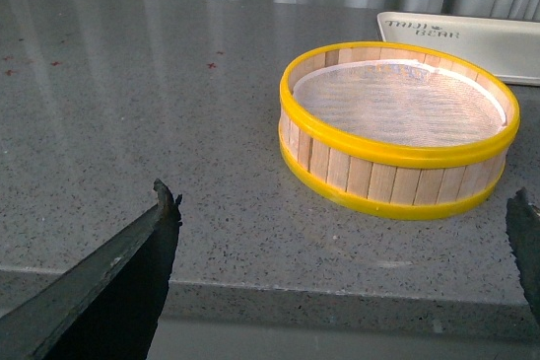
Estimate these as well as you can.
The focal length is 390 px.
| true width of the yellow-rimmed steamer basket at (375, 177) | 19 centimeters |
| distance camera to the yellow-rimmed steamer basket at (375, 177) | 30 centimeters |
